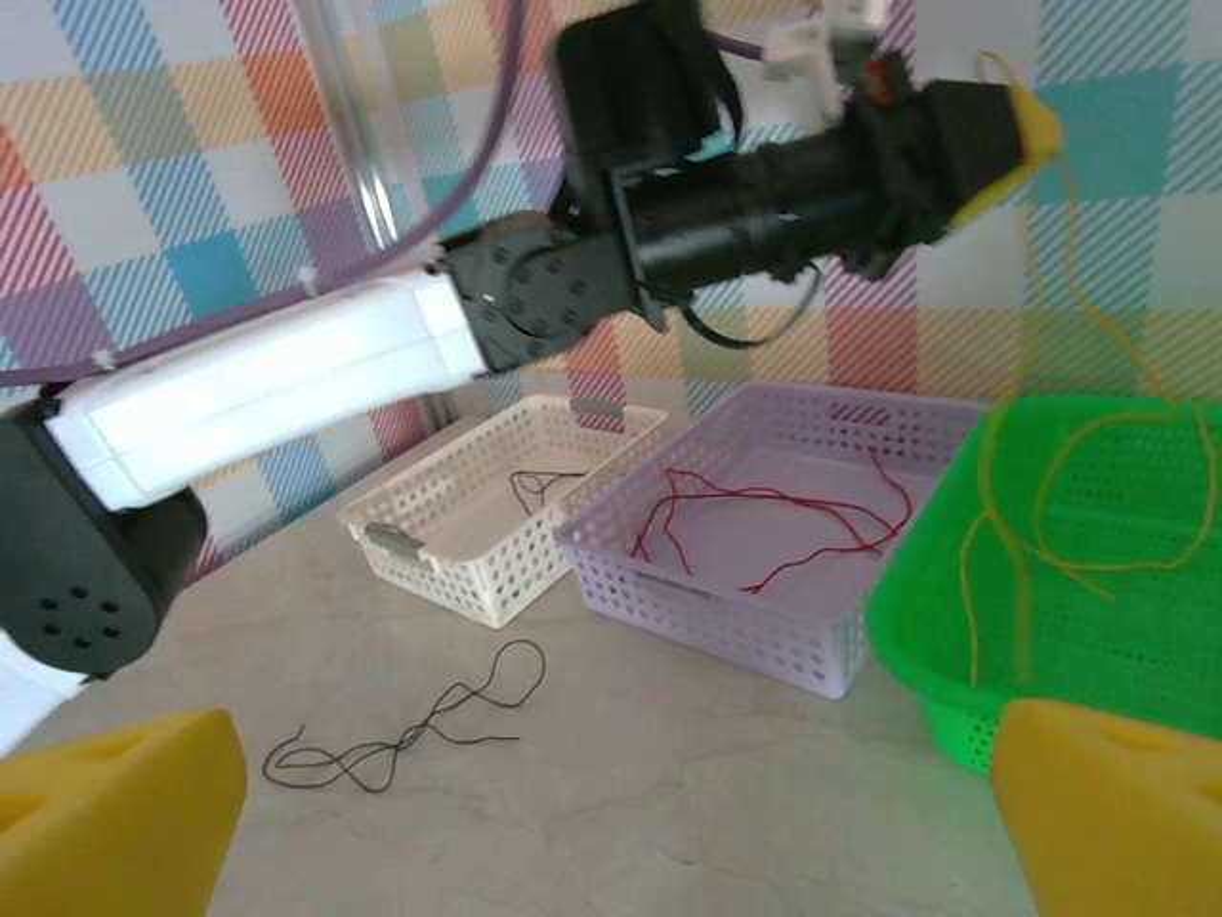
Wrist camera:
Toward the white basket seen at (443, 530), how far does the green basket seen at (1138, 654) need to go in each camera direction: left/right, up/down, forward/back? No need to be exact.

Left by 53 cm; up by 5 cm; forward by 33 cm

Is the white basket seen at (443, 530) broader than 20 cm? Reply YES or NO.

YES

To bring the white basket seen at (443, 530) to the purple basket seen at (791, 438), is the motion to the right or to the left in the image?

Right

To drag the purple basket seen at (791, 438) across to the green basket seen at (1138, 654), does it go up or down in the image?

Down

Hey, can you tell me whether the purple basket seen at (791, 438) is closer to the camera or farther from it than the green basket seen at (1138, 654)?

Farther

